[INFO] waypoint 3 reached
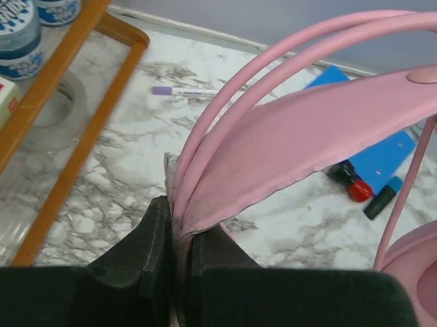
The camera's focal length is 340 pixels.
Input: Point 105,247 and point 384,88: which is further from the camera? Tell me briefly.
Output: I'd go with point 105,247.
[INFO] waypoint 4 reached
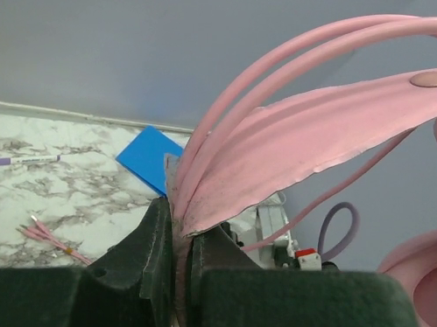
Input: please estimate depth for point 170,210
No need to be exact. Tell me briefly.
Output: Point 170,210 sits about 12 centimetres away.
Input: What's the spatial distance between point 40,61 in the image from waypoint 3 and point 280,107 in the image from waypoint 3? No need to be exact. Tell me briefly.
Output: ~31 centimetres
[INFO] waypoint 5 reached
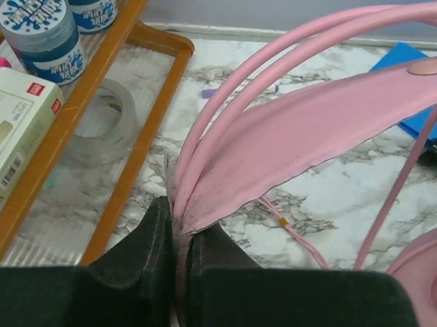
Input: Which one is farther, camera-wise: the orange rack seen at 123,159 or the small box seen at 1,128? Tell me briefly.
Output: That's the orange rack.
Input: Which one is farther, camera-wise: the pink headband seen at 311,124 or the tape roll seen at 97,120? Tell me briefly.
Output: It's the tape roll.
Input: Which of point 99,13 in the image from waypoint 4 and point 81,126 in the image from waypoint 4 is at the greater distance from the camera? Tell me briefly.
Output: Point 81,126 in the image from waypoint 4 is deeper.
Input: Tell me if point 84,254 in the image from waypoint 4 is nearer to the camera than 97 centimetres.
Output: yep
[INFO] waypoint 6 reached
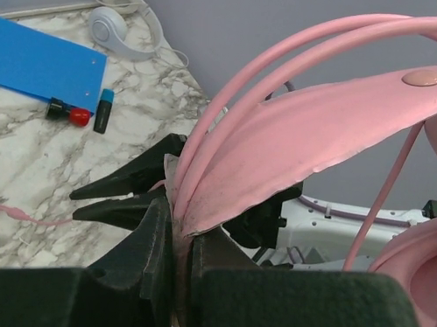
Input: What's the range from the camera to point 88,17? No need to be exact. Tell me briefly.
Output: The camera is 80 centimetres from point 88,17.
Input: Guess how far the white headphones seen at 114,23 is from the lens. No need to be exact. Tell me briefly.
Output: It's about 74 centimetres away.
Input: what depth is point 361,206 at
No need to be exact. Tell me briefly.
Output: Around 84 centimetres.
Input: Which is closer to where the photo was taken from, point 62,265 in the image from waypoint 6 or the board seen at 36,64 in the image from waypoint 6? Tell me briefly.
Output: Looks like point 62,265 in the image from waypoint 6.
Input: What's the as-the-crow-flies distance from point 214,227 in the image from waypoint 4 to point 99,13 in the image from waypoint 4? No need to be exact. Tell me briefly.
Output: I'd say 59 centimetres.
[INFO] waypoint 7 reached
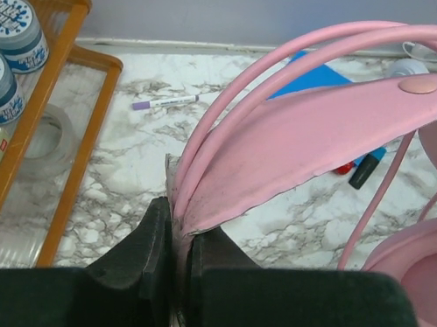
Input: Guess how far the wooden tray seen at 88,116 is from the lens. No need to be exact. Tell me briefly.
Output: I'd say 59 centimetres.
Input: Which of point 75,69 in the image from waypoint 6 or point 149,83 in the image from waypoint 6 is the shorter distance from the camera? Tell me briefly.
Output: Point 75,69 in the image from waypoint 6, it seems.
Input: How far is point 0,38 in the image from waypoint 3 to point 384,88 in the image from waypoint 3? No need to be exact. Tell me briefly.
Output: Estimated: 30 centimetres.
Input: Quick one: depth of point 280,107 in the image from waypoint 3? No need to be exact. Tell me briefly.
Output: It's roughly 12 centimetres from the lens.
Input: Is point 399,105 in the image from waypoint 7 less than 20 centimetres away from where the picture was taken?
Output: yep
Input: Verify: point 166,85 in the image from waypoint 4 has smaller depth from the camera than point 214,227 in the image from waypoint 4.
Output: nope
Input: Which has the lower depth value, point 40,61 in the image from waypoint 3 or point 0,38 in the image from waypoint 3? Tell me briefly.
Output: Point 0,38 in the image from waypoint 3 is in front.
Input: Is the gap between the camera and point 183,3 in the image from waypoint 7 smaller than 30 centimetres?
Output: nope
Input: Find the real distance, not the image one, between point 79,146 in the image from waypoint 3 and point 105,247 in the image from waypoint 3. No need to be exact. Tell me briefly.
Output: Approximately 15 centimetres.
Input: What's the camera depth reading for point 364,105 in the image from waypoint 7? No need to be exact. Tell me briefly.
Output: 11 centimetres.
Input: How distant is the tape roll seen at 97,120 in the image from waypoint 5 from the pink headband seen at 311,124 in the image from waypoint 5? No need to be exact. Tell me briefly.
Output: It comes to 43 centimetres.
